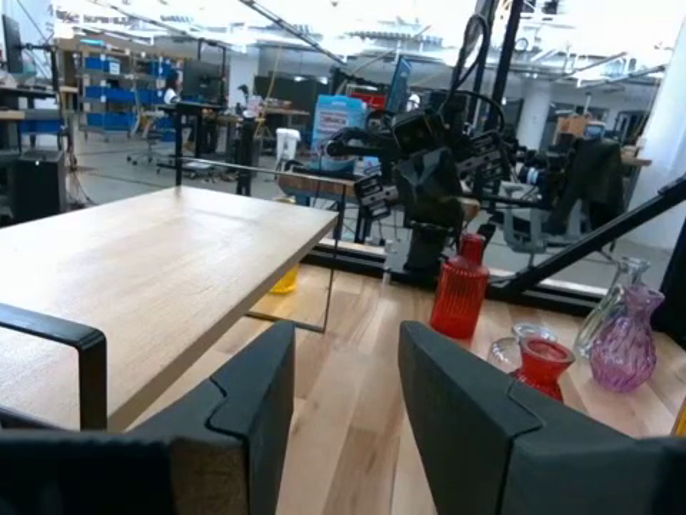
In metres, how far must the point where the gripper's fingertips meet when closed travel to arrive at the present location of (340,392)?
0.348

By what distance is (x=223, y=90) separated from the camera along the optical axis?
456.7 centimetres

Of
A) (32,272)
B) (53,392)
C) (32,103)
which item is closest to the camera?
(53,392)

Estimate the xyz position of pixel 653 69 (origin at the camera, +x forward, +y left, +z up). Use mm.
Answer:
(4532, -2909, 1764)

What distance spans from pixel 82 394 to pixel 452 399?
11.4 cm

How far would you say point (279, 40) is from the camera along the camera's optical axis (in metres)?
4.506

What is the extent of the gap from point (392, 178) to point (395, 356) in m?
0.225

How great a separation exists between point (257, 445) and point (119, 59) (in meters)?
5.243

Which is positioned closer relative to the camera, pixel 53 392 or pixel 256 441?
pixel 256 441

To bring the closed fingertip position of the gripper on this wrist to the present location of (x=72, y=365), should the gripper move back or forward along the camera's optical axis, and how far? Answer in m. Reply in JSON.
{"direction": "forward", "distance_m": 0.062}

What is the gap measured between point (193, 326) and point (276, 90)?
476.3 centimetres

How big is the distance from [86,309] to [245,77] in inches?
192.09

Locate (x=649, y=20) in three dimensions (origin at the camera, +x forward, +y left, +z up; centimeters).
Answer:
(444.4, -281.2, 217.7)

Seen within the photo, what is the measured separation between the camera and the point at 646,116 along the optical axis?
463.4 cm

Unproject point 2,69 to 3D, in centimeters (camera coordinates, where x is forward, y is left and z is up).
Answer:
(323.7, 252.1, 139.2)

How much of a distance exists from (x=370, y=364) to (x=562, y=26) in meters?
5.058

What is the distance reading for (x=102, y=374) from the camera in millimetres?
136

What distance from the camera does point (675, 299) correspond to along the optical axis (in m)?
0.700

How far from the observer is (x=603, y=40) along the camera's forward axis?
4534 millimetres

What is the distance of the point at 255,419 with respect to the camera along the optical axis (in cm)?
6.2

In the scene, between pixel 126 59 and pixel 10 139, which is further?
pixel 126 59

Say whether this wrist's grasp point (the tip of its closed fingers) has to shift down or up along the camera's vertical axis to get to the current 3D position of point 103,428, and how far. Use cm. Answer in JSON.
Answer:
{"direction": "down", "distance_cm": 3.7}

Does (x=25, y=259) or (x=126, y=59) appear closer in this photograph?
(x=25, y=259)

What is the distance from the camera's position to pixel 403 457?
36.7 cm

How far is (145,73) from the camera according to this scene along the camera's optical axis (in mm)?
4496

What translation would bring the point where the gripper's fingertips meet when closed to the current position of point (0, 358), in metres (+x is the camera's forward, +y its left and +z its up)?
(0.059, 0.135, -0.019)

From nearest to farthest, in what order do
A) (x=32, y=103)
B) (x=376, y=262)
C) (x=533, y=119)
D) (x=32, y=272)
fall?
(x=32, y=272) → (x=376, y=262) → (x=32, y=103) → (x=533, y=119)
